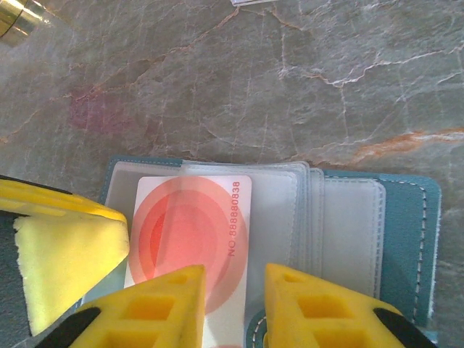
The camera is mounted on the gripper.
How much distance separates the camera from the credit card located at column 192, row 219?
a) 17 centimetres
b) 11 centimetres
c) 7 centimetres
b)
In this picture, the credit card located at column 192, row 219 is left of the gripper or right?
a) right
b) left
b)
